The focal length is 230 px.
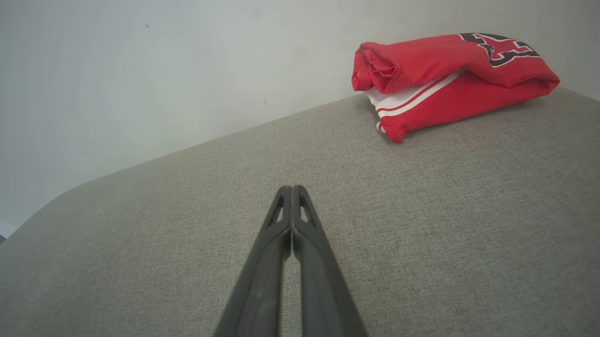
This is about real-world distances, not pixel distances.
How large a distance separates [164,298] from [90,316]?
2.67 inches

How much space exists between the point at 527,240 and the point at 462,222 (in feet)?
0.121

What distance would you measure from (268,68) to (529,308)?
0.501 meters

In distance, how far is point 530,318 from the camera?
115 mm

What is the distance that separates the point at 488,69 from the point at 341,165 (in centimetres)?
17.8

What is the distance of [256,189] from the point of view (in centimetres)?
24.9

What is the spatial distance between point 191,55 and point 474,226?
0.537 metres

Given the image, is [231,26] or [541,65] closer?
[541,65]

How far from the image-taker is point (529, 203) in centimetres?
15.8

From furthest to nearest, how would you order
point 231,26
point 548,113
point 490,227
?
point 231,26 > point 548,113 > point 490,227

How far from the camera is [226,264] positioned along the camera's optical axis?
17.9 cm

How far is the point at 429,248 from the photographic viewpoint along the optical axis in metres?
0.154

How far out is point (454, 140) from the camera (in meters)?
0.225

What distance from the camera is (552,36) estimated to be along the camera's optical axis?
445 mm

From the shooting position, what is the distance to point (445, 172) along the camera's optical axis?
7.75 inches

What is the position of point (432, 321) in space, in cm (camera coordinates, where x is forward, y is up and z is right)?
(12.6, -8.5, 7.3)

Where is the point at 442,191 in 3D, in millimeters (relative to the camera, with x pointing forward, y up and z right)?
(183, -18, 113)

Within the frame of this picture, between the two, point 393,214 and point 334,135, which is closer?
point 393,214

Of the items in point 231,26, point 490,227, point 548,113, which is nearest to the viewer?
point 490,227

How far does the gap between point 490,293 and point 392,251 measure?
0.056 meters

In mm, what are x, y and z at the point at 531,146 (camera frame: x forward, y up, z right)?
(197, 20, 203)

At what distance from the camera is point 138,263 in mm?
201

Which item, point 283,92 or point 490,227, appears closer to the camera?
point 490,227
